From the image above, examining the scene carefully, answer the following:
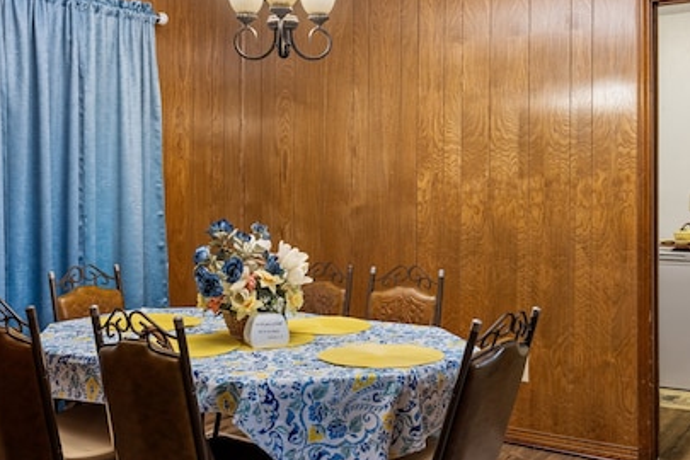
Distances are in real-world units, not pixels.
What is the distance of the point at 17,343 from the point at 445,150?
259 cm

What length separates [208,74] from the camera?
15.5ft

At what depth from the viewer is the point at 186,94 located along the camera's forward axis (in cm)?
461

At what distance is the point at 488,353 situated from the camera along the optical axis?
2.11m

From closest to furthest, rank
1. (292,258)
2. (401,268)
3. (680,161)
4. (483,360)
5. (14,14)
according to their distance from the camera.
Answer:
1. (483,360)
2. (292,258)
3. (14,14)
4. (401,268)
5. (680,161)

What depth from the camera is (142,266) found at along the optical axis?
4.22 metres

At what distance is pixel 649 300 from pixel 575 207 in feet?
1.81

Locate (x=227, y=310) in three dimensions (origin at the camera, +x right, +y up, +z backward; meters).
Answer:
(-0.39, -0.27, -2.71)

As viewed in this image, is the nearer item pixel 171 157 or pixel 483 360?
pixel 483 360

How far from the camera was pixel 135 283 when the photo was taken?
13.7 ft

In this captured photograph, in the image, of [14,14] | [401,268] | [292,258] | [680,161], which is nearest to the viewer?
[292,258]

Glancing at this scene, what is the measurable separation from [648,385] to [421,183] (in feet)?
4.95

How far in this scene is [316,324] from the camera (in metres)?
3.10

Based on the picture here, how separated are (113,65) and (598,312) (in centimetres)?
267

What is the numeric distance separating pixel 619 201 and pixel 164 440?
8.19 ft

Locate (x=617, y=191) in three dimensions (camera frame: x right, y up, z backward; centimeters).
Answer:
(127, 18, -378)

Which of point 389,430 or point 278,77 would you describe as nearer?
point 389,430

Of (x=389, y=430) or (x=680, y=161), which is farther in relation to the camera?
(x=680, y=161)

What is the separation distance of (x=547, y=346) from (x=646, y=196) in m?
0.87

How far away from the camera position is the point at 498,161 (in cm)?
410

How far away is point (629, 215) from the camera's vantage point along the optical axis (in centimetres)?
375

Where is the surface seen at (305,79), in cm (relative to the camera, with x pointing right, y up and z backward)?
(-23, 87, -474)

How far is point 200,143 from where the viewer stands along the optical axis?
470 cm
